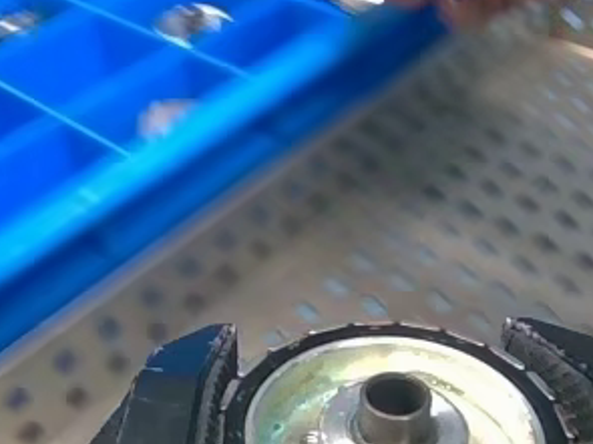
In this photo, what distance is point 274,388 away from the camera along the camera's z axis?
8.2 centimetres

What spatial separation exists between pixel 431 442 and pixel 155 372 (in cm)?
2.8

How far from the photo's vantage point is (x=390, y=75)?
321 mm

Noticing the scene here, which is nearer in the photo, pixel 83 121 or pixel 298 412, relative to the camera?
pixel 298 412

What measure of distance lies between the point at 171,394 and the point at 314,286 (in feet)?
0.629

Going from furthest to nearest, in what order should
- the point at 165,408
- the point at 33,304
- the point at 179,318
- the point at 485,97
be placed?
the point at 485,97, the point at 179,318, the point at 33,304, the point at 165,408

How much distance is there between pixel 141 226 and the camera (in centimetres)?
23.0

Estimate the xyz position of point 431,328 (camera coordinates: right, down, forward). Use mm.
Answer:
(15, 12, 90)

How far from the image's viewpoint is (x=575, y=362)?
8.1 centimetres

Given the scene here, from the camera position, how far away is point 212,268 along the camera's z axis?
0.252 m

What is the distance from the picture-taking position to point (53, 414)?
0.218 m

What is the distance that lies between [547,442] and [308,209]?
0.700ft

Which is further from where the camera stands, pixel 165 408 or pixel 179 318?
pixel 179 318

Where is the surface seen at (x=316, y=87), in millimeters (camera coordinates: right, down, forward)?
(6, -47, 279)

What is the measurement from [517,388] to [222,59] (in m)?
0.266

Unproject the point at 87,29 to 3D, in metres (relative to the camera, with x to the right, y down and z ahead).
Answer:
(-0.087, -0.080, 0.331)

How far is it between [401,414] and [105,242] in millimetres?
158

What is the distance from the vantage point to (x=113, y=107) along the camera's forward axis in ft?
0.949

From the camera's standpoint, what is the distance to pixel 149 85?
0.302 meters

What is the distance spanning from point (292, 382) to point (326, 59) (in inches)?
8.11

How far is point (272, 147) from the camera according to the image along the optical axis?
0.885ft

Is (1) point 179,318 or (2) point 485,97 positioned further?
(2) point 485,97

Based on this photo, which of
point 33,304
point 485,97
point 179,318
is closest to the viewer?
point 33,304
